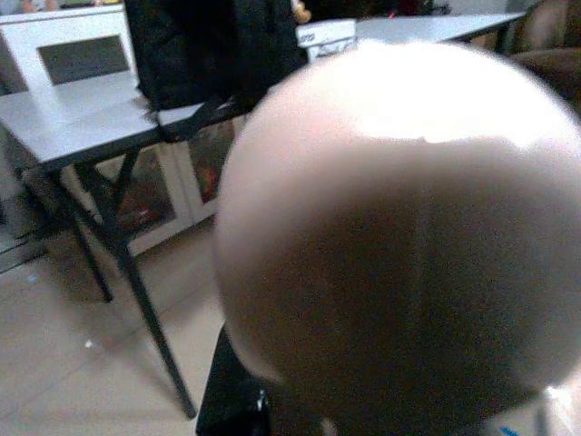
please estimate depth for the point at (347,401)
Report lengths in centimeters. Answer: 7.3 cm
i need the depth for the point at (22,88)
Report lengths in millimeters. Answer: 944 mm
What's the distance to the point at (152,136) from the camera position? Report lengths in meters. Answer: 0.523 m
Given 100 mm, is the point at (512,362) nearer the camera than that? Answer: yes
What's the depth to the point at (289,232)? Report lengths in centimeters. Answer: 6.5 cm
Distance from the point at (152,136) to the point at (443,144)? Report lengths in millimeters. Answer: 527 mm
